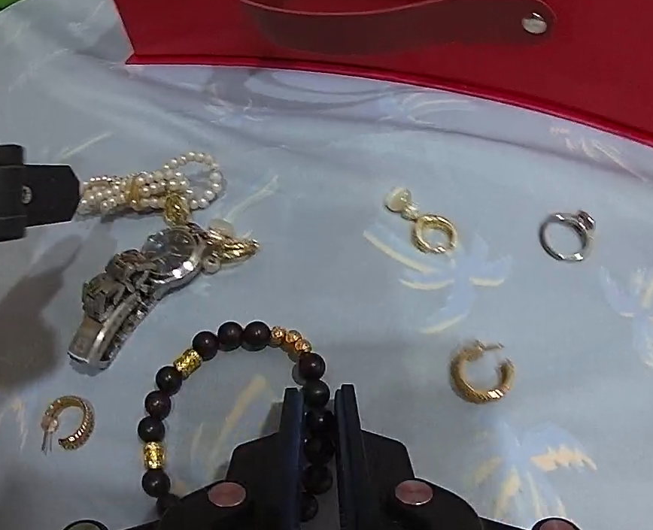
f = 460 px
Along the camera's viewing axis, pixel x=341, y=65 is 9.0 in out.
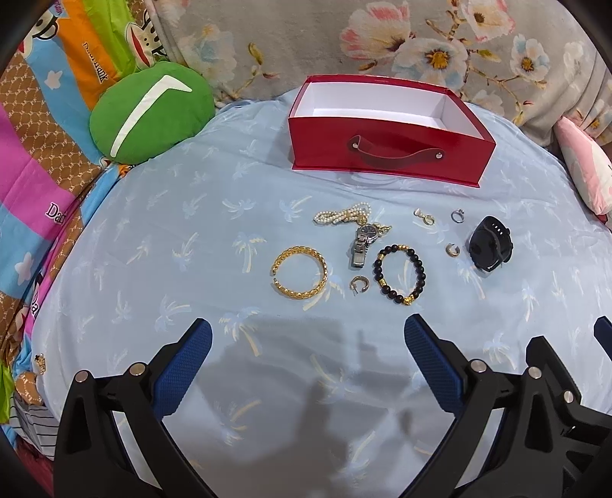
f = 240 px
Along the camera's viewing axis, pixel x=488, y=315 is 7.5 in out.
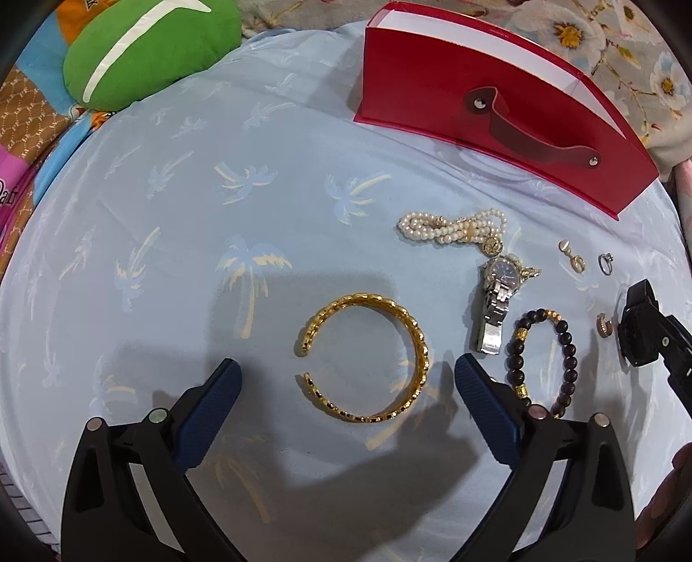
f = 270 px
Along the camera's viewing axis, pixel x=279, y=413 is 4.2 in out.
